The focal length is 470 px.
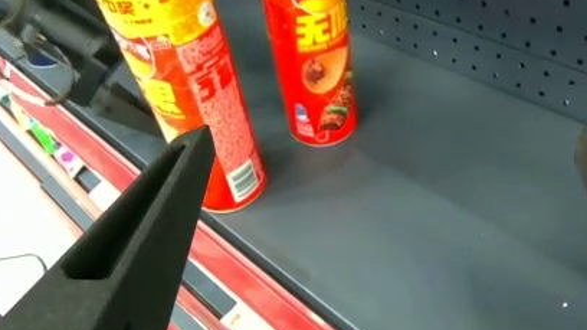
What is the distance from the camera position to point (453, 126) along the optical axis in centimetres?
44.2

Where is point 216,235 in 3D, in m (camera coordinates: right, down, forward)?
(-0.061, 0.057, 0.398)

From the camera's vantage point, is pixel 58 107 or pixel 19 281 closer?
pixel 58 107

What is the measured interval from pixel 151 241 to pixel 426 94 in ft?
1.403

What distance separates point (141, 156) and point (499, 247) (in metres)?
0.335

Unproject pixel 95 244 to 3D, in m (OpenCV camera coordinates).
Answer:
(-0.035, 0.014, 0.092)

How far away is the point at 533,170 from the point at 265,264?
23.8cm

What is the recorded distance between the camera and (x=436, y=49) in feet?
1.645

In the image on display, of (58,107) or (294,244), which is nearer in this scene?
(294,244)

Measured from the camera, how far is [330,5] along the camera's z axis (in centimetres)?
34.9

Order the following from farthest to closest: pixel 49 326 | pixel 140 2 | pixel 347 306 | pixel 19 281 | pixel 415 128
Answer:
1. pixel 19 281
2. pixel 415 128
3. pixel 347 306
4. pixel 140 2
5. pixel 49 326

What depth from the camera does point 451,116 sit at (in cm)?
45.3

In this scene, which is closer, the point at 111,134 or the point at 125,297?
the point at 125,297

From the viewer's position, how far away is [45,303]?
0.262 ft

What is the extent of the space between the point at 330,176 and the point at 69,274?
34.2cm

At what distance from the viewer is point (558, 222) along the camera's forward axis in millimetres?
351

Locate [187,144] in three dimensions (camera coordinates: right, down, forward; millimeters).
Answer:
(-25, -5, 119)

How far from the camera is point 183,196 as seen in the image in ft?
0.366

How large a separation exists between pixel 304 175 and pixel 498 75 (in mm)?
226

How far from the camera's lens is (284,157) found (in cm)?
44.7

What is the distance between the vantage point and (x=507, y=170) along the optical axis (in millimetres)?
394

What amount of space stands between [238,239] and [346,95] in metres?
0.152

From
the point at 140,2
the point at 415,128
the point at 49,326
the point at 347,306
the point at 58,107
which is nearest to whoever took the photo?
the point at 49,326
